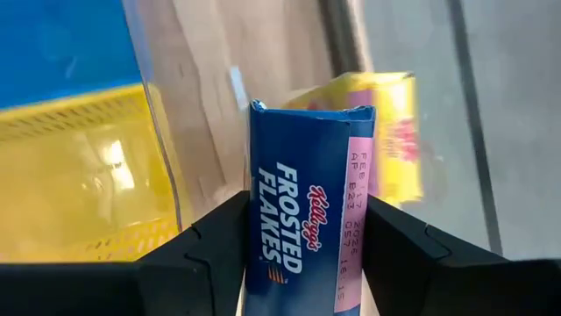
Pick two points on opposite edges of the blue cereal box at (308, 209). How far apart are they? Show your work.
Actual size ~ 3.2 cm
Opposite edges: (250, 208), (365, 211)
Apparent size = sqrt((365 - 250)**2 + (211 - 208)**2) = 115 px
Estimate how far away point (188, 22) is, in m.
0.239
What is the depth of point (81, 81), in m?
0.217
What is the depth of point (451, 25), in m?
1.337
